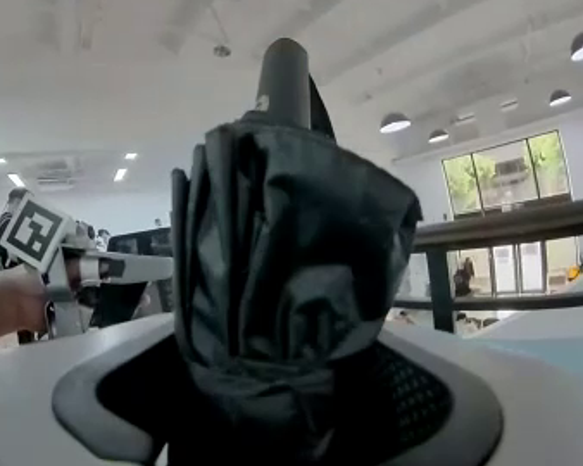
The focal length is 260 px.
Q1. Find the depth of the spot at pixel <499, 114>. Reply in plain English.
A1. The spot at pixel <499, 114> has a depth from the camera of 441 cm.

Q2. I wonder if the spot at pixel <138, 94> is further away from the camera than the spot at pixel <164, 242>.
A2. Yes.

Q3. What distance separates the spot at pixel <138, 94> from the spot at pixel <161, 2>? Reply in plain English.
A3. A straight line from the spot at pixel <138, 94> to the spot at pixel <161, 2> would be 112 cm long.

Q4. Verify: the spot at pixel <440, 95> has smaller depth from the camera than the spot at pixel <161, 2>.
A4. No.

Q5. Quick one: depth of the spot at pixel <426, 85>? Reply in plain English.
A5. The spot at pixel <426, 85> has a depth from the camera of 458 cm.

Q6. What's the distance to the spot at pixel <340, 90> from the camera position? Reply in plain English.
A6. From the lens, the spot at pixel <340, 90> is about 474 cm away.

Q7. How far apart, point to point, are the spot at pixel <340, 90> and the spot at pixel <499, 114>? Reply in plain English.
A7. The 3D distance between the spot at pixel <340, 90> and the spot at pixel <499, 114> comes to 357 cm.

